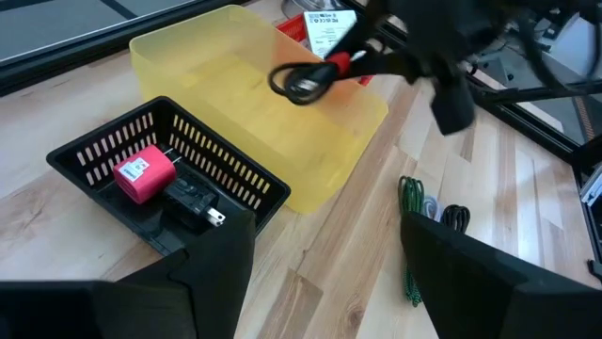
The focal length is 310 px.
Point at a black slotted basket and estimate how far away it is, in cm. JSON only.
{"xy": [202, 169], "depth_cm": 31.1}
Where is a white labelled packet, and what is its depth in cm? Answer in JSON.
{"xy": [329, 30], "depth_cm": 46.9}
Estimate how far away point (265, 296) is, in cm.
26.8
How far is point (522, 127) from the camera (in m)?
0.648
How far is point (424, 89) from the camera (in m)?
0.607
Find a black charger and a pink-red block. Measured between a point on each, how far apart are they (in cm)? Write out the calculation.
Black charger: at (196, 201), depth ≈ 26.1 cm
Pink-red block: at (144, 173), depth ≈ 25.8 cm
Difference across the image ≈ 4.9 cm
Depth difference = 26.1 − 25.8 = 0.3 cm
Distance = √(difference across the image² + depth difference²) = √(4.9² + 0.3²) = 4.9 cm
